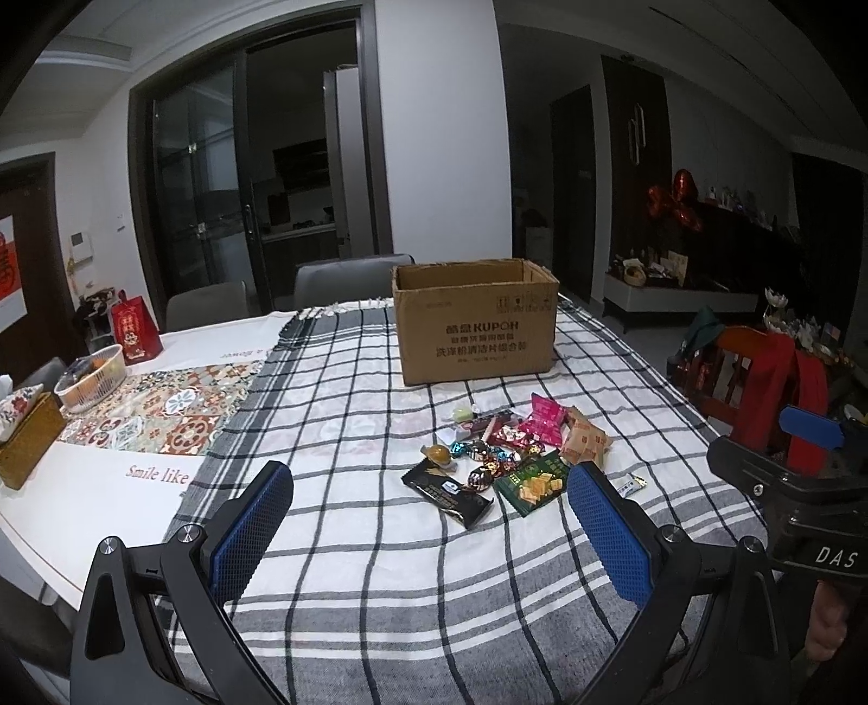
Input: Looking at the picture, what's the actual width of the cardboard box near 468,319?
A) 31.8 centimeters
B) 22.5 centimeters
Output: B) 22.5 centimeters
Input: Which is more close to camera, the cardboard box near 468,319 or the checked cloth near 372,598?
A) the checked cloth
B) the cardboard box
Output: A) the checked cloth
